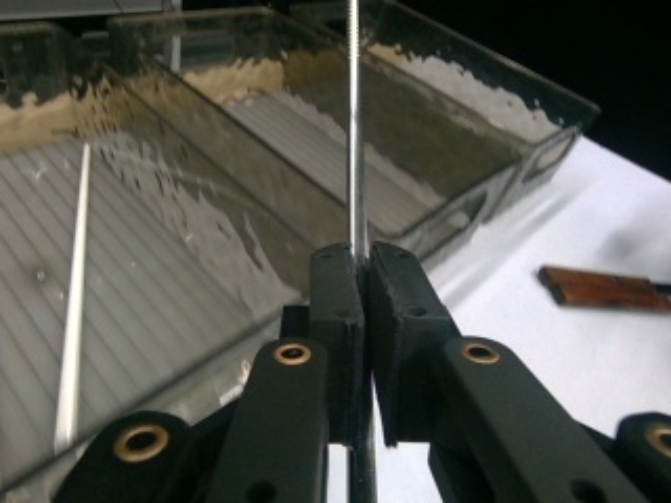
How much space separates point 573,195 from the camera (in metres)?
0.451

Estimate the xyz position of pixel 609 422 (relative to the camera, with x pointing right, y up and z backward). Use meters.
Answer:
(0.158, -0.099, -0.268)

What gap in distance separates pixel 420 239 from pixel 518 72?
0.305 meters

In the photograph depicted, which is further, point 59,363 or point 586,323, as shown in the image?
point 586,323

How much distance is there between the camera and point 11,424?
18.2cm

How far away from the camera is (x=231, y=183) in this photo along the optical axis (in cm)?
21.5

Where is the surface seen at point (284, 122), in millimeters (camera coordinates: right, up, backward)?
(-47, 117, -410)

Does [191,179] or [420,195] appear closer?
[191,179]

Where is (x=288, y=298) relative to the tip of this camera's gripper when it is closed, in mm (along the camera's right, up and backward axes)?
(-28, -15, -106)

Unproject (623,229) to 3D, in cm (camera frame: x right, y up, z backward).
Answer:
(26.6, 2.0, -43.0)

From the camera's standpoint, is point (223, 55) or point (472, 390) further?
point (223, 55)

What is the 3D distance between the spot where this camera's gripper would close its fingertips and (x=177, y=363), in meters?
0.142

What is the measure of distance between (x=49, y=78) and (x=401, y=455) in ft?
1.038

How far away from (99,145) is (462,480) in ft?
1.034

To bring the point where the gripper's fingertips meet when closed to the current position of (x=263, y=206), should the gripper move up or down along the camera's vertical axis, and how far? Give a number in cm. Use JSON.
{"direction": "up", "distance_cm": 2.8}

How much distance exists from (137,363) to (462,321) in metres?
0.194

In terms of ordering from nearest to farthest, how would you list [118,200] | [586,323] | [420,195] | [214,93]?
[118,200], [586,323], [420,195], [214,93]

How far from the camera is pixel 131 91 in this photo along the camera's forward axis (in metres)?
0.246

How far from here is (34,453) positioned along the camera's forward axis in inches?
6.97

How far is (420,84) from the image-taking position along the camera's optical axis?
35.9cm

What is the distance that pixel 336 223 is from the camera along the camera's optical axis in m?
0.226

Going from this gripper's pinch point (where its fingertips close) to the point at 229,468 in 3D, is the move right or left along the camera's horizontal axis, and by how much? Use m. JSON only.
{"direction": "left", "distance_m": 0.016}

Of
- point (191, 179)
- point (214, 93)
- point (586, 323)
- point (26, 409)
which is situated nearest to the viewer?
point (26, 409)

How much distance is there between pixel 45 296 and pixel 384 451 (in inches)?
7.38

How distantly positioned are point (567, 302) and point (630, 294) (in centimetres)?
5.8

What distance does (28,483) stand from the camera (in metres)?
0.109

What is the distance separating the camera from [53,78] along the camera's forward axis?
0.294 metres
